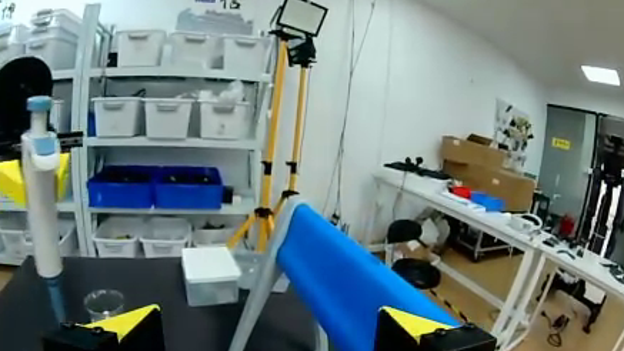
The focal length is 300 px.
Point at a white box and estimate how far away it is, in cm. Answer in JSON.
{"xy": [210, 267], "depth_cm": 56.8}
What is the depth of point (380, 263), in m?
0.197
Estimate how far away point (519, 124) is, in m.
3.275
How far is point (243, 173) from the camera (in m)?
2.390
